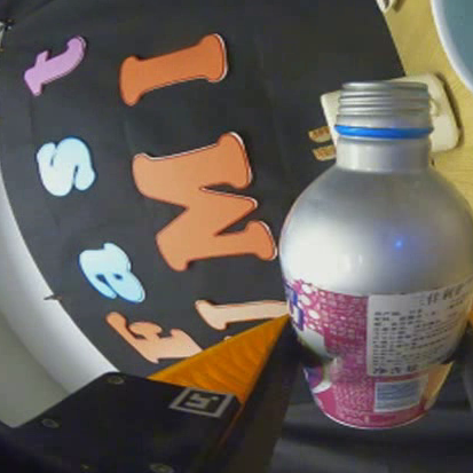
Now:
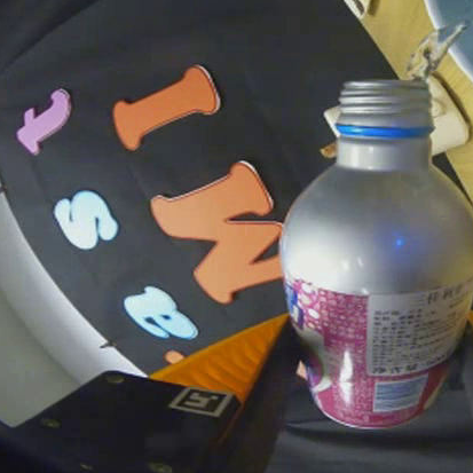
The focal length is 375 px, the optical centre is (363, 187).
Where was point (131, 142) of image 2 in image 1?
[130, 98]
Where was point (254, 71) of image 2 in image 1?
[267, 48]
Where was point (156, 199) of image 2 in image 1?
[139, 157]
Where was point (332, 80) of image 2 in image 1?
[339, 67]
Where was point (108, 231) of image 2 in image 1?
[83, 181]
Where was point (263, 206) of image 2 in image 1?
[242, 180]
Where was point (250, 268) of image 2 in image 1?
[213, 239]
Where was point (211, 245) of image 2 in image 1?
[180, 210]
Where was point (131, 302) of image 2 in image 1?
[86, 257]
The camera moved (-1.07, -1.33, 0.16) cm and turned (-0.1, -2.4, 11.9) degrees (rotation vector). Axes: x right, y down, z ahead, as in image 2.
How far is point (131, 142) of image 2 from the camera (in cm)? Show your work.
Same point in image 1: (130, 98)
Lens distortion: too large to triangulate
Depth by eye ~ 76.3 cm
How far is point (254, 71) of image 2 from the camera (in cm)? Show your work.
Same point in image 1: (267, 48)
Lens distortion: too large to triangulate
Depth by eye ~ 75.2 cm
